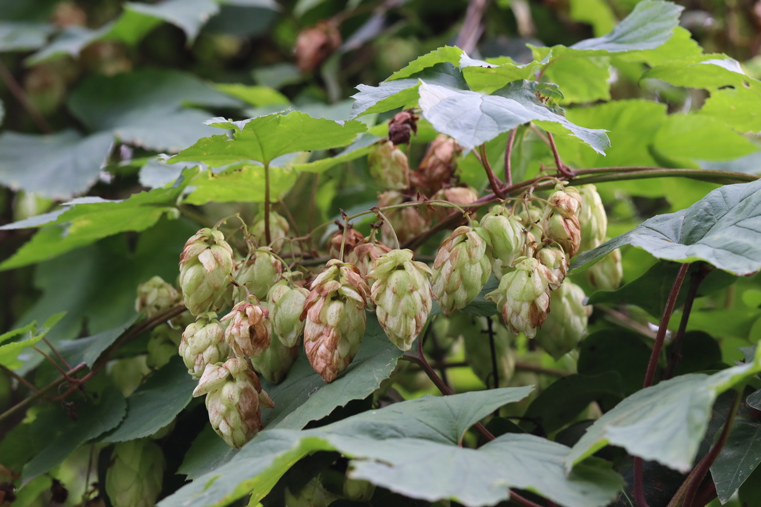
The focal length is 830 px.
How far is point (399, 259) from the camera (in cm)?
25.9
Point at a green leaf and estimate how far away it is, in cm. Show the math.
Position in the image: (269, 138)
Endpoints: (167, 161), (364, 125)
Size in the image = √((364 − 167)² + (161 − 125)²) = 200 px
Physical size ≈ 7.2 cm
Distance = focal length × physical size ÷ size in the image = 830 × 7.2 ÷ 200 = 29.9 cm
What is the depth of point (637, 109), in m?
0.394
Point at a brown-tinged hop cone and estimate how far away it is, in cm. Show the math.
Position in the image: (334, 319)
Endpoints: (325, 381), (343, 262)
Size in the image = √((343 − 325)² + (381 − 262)²) = 120 px
Physical size ≈ 3.8 cm
Distance = focal length × physical size ÷ size in the image = 830 × 3.8 ÷ 120 = 26.3 cm
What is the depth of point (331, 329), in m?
0.255
